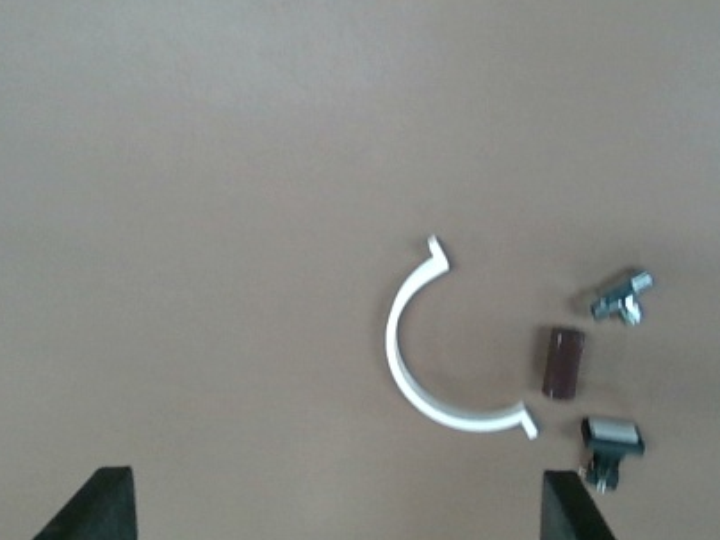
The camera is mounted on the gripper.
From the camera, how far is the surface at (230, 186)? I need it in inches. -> 24.9 in
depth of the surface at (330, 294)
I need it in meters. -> 0.640 m
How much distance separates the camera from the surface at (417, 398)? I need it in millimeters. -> 629 mm
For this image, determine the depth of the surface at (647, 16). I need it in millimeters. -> 553 mm
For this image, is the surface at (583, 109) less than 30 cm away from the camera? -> no
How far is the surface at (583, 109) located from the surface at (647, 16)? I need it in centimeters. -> 8.9 cm
